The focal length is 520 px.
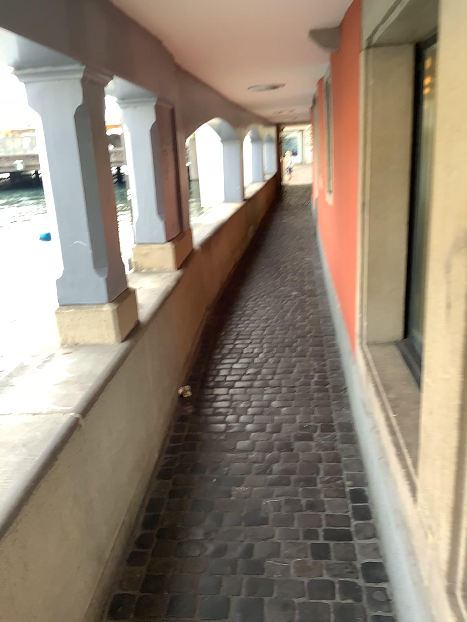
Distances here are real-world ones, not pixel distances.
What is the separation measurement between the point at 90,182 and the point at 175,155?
1.68 metres

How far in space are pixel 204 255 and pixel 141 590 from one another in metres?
2.99

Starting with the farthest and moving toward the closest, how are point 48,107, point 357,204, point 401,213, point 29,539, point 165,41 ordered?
point 165,41, point 357,204, point 401,213, point 48,107, point 29,539

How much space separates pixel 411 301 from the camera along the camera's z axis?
2592mm

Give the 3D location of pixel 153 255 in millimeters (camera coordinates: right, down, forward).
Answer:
(-536, -332, 3502)

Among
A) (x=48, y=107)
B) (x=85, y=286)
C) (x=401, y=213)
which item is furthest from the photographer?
(x=401, y=213)

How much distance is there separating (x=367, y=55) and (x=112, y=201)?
4.29 feet

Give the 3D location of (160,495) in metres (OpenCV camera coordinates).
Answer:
(-0.33, 0.87, 2.35)

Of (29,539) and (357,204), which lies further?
(357,204)

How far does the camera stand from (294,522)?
212 cm

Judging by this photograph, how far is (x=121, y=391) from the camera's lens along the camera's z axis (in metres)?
2.12

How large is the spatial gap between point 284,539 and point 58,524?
0.95 m

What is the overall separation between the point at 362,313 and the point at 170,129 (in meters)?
1.98

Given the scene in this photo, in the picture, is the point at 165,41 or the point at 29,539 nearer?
the point at 29,539

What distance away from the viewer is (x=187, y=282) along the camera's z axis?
147 inches

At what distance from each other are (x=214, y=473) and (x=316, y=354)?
1.53 m

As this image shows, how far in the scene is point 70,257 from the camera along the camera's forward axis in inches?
86.6

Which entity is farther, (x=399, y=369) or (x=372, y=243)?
(x=372, y=243)

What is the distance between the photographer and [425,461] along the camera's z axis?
1318mm

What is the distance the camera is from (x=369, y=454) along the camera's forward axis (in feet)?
7.06

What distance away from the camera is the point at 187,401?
321cm

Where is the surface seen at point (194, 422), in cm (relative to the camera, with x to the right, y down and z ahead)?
(-22, 68, 295)

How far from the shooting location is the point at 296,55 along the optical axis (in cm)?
376
